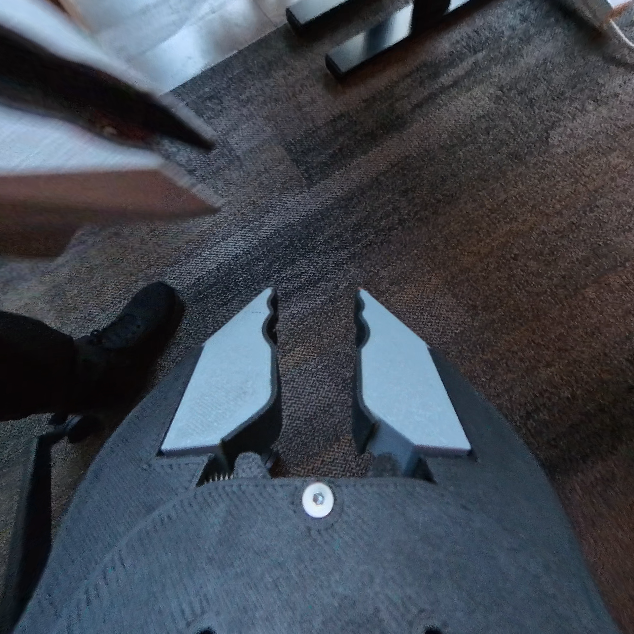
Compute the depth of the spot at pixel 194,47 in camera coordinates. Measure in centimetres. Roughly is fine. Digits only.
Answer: 73
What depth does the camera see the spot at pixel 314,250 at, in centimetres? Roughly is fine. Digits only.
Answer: 59
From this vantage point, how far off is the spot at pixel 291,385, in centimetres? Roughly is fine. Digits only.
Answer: 54
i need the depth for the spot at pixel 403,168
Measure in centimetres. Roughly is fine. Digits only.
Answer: 61
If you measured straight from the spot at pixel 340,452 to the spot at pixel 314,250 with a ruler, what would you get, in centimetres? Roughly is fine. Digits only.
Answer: 42
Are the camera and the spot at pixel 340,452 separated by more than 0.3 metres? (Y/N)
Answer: Y
